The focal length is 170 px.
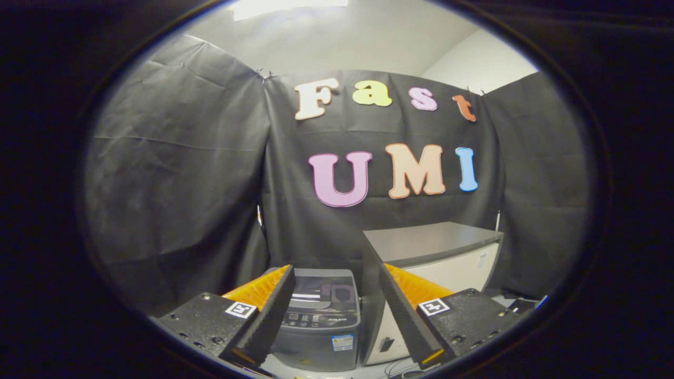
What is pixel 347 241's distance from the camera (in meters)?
0.808

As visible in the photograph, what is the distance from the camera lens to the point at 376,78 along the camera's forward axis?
0.822 meters

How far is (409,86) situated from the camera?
0.817 m

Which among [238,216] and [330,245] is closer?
[238,216]

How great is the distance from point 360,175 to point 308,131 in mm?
379

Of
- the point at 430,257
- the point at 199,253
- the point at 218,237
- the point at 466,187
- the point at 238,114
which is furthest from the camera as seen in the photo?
the point at 466,187

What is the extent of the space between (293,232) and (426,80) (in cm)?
140.6

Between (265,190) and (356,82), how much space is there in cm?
88.3

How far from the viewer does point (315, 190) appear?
827 mm

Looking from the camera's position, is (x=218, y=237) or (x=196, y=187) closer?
(x=196, y=187)

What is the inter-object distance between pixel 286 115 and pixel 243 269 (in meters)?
0.916

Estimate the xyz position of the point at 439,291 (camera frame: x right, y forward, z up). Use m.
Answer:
(0.065, 0.083, -0.072)

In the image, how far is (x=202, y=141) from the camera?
1.494 ft

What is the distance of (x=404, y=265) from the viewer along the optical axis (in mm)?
291

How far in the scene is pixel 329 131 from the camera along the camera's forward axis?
2.678ft

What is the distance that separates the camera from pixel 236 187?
2.028 feet

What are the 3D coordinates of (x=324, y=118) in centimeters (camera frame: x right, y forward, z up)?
(-8.8, 81.9, 46.8)

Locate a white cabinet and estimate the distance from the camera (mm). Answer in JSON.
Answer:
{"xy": [437, 263], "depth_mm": 283}

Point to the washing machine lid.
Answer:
(321, 287)
